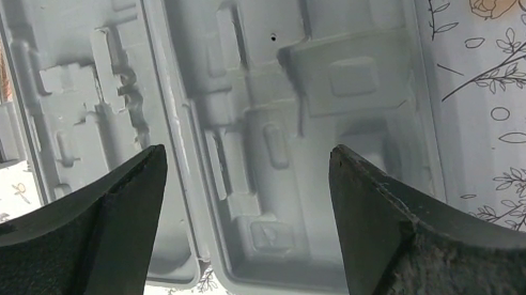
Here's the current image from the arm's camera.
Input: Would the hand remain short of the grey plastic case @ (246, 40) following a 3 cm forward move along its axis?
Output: Yes
